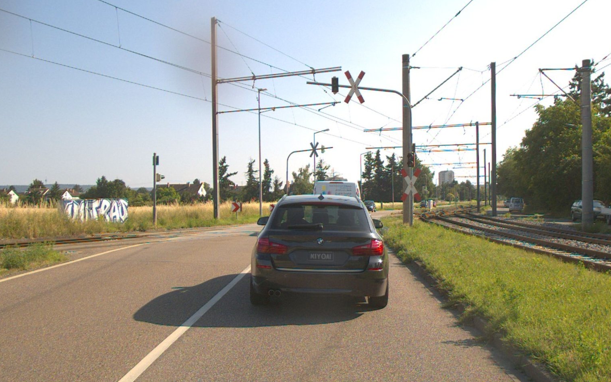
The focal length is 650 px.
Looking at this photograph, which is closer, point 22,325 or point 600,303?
point 600,303

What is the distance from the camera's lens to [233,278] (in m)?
11.5

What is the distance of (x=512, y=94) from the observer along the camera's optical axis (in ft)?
94.9

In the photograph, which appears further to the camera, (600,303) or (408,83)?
(408,83)

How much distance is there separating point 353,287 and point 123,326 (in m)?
2.67

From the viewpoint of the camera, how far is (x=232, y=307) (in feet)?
28.3

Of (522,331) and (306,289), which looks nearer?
(522,331)

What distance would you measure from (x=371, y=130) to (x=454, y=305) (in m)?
49.7

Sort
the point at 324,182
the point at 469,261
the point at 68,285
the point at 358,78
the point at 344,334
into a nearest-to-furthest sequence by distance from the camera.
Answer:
1. the point at 344,334
2. the point at 68,285
3. the point at 469,261
4. the point at 324,182
5. the point at 358,78

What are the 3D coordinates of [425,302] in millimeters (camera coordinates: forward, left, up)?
(9160, -1704, -1507)

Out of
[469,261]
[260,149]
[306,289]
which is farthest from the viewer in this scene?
[260,149]

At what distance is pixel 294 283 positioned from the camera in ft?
25.7

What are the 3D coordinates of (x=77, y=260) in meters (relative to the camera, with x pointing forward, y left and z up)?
(14.17, 4.92, -1.43)

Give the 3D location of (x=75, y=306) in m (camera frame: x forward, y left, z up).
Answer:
(8.72, 3.05, -1.46)

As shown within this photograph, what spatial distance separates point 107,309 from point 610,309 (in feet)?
19.5

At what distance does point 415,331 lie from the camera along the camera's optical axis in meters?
7.38

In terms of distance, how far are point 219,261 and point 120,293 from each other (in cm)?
477

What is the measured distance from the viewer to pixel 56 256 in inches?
554

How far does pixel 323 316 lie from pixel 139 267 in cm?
596

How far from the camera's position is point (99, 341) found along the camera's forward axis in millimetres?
6694

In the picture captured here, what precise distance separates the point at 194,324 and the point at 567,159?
53.8 meters

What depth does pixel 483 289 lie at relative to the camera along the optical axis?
28.6ft

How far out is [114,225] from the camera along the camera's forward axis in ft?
89.7
